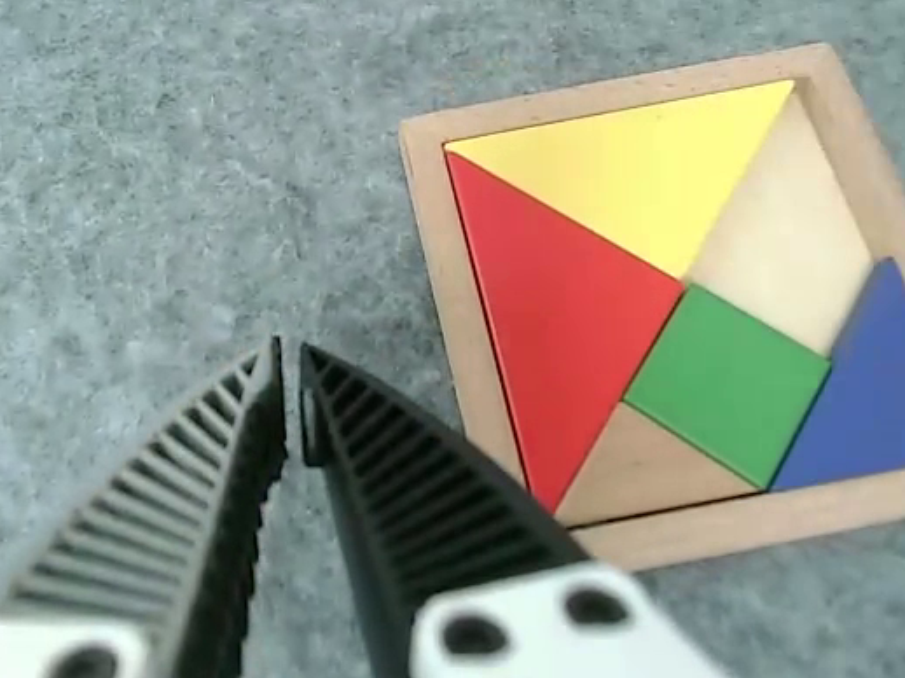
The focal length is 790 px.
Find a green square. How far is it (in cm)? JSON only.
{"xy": [725, 381], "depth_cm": 17.8}
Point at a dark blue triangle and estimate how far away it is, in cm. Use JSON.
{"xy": [869, 402], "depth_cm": 17.7}
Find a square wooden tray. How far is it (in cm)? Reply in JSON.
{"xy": [598, 107], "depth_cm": 19.7}
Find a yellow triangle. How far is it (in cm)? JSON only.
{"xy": [633, 184], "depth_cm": 19.3}
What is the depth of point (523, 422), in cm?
17.6
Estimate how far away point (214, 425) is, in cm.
10.7
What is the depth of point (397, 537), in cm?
8.8
